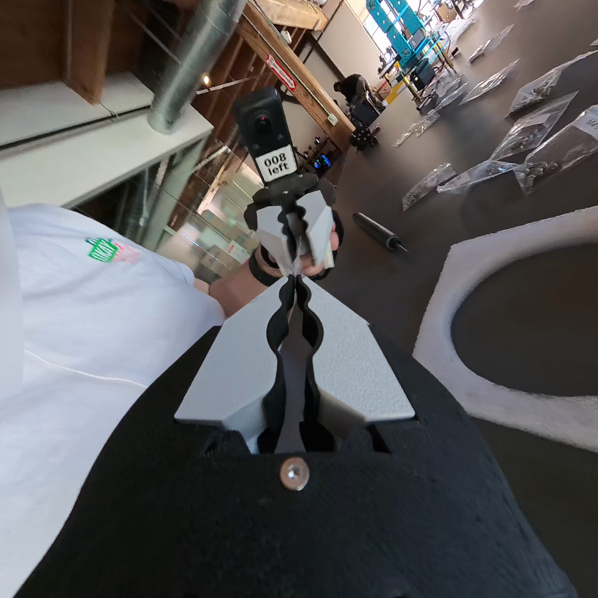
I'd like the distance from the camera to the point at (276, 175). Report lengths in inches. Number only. 11.2
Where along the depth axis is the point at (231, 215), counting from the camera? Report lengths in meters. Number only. 3.553
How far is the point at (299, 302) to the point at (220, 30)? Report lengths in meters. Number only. 3.619
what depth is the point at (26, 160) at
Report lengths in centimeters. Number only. 209.9
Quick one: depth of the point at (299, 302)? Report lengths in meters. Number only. 0.130
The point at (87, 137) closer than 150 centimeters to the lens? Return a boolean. false
